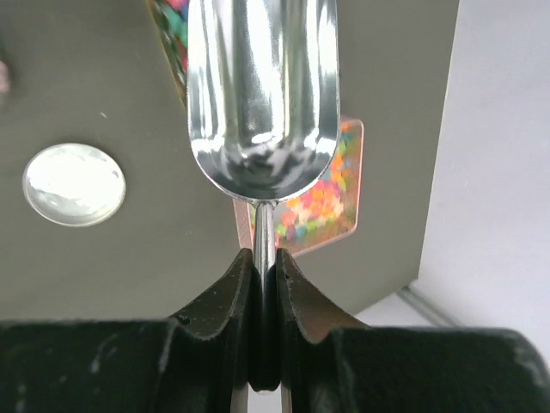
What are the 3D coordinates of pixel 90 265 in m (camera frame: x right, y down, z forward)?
(-0.212, 0.064, 0.385)

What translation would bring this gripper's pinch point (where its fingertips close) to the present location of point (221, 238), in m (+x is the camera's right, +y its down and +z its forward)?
(-0.069, 0.020, 0.309)

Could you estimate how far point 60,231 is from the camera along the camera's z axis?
1.160 ft

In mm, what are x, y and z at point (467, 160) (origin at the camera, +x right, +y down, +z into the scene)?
(326, -83, 567)

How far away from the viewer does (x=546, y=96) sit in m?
0.435

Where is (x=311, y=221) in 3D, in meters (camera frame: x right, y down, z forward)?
(0.055, 0.018, 0.511)

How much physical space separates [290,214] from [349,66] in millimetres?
215

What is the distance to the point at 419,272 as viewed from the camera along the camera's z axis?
30.28 inches

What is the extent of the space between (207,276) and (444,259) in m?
0.495

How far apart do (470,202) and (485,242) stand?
2.97 inches

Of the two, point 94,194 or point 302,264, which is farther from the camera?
point 302,264

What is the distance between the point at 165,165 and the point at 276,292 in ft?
1.003

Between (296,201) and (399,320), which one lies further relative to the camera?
(399,320)

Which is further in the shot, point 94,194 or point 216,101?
point 94,194

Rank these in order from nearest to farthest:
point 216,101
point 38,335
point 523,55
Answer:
point 38,335 → point 216,101 → point 523,55

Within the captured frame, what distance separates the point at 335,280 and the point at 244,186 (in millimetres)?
536

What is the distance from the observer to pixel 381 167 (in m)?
0.554

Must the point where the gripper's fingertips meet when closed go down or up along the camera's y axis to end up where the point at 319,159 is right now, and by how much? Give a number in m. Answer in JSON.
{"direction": "up", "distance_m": 0.038}

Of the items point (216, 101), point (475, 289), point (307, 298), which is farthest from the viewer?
point (475, 289)

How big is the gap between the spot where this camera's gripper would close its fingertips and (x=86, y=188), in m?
0.276

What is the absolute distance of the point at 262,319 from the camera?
0.342 ft

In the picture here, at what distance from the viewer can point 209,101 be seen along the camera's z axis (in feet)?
0.362

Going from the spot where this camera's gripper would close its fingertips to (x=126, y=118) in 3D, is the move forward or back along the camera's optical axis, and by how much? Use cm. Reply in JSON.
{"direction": "forward", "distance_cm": 18.9}

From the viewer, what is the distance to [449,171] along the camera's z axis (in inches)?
23.89

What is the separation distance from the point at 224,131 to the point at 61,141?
0.281 metres

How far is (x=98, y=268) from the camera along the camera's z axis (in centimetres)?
39.0

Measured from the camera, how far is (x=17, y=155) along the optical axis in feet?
1.005
